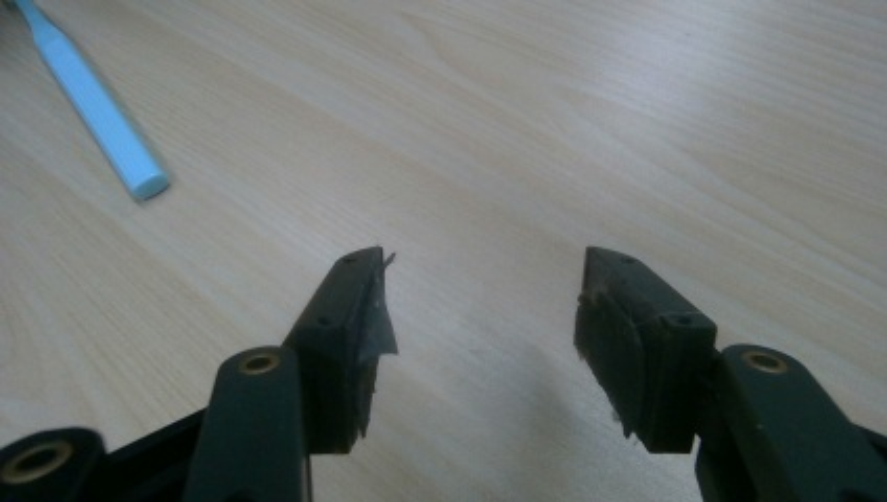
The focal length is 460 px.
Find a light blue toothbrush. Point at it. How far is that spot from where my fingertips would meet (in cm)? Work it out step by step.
Where the fingertips would meet: at (478, 277), depth ≈ 11.2 cm
Light blue toothbrush: at (143, 176), depth ≈ 16.0 cm
Forward = object depth − fingertip depth = 16.0 − 11.2 = 4.8 cm
Right of the fingertips ≈ -11.5 cm
Down from the fingertips ≈ -3.3 cm
Total distance = √(forward² + right² + down²) = √(4.8² + (-11.5)² + (-3.3)²) = 12.9 cm
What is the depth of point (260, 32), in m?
0.21
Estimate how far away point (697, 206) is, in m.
0.16
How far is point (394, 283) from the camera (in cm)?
14.8
